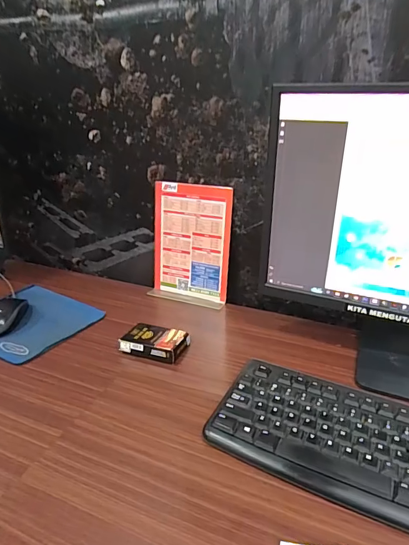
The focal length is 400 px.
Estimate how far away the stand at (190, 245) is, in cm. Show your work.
Opposite edges: (194, 184), (186, 303)
Physical size ≈ 21.9 cm
Apparent size = √((194 − 186)² + (303 − 184)²) = 119 px
Depth = focal length × physical size / apparent size = 400 × 21.9 / 119 = 73.6 cm
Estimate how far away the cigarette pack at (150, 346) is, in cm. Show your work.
Opposite edges: (122, 335), (185, 349)
Physical size ≈ 9.8 cm
Apparent size = √((185 − 122)² + (349 − 335)²) = 65 px
Depth = focal length × physical size / apparent size = 400 × 9.8 / 65 = 60.3 cm
